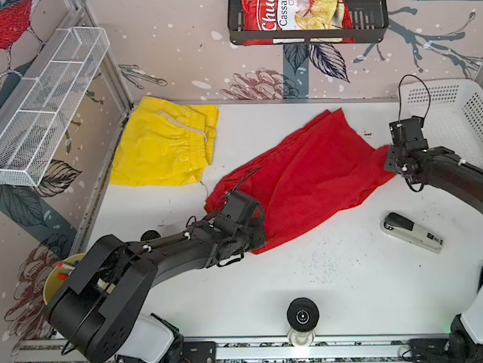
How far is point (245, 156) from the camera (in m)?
1.096
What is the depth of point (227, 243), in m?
0.679
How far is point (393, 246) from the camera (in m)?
0.910
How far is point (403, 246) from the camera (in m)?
0.909
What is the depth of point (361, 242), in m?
0.919
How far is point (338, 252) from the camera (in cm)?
90.1
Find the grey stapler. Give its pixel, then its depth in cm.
(394, 224), 90.2 cm
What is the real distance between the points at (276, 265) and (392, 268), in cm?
28.1
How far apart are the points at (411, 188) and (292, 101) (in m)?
0.566
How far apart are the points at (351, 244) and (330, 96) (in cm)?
54.9
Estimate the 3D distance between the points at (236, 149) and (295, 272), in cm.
40.9
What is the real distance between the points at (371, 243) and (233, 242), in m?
0.397
